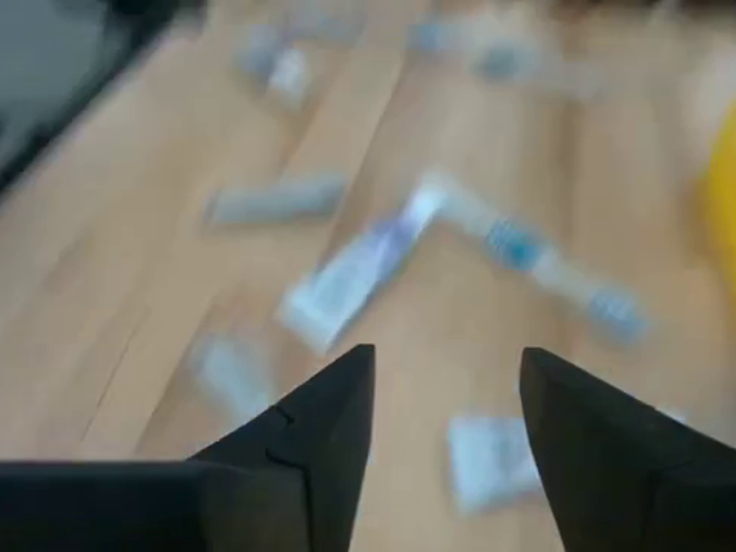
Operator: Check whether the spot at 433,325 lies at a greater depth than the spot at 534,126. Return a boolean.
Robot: False
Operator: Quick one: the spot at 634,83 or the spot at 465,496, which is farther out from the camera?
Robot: The spot at 634,83
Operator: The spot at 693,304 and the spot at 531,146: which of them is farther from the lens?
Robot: The spot at 531,146
